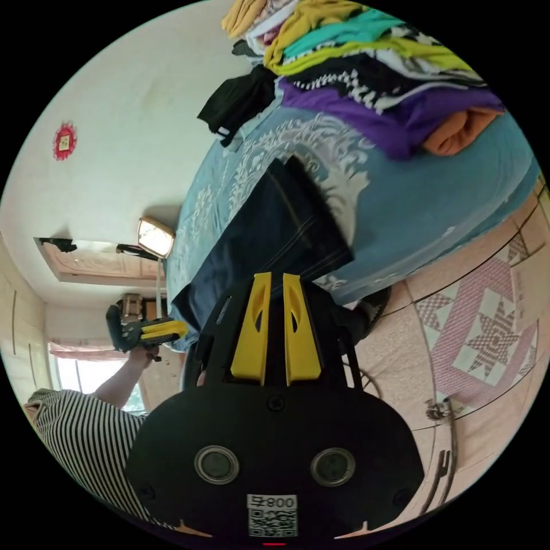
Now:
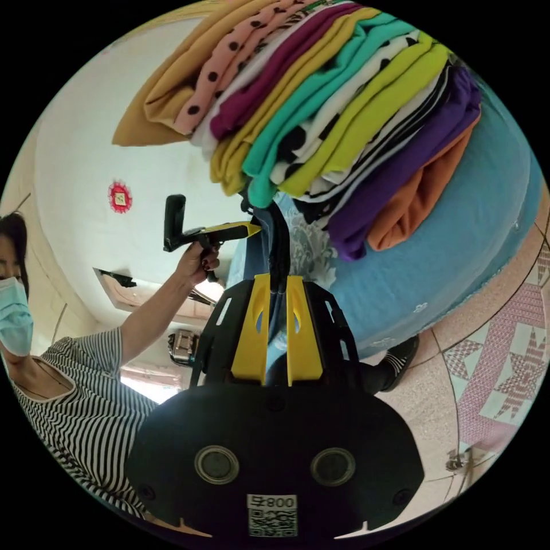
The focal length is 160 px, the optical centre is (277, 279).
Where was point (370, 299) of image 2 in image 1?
[414, 209]
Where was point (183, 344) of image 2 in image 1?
[132, 310]
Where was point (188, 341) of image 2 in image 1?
[137, 306]
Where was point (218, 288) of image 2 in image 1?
[165, 237]
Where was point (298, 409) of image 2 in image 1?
on the gripper
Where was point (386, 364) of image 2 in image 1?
[362, 311]
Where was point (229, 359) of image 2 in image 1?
on the gripper
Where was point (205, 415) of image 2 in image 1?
on the gripper
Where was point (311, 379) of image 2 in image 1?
on the gripper
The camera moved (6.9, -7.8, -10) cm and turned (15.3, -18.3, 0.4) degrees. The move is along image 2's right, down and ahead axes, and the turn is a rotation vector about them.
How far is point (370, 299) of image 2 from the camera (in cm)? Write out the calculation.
In image 1: (414, 209)
Lens distortion: too large to triangulate
Depth ≈ 19.5 cm
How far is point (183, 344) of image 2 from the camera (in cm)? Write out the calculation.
In image 1: (132, 310)
Lens distortion: too large to triangulate
Depth ≈ 251.7 cm
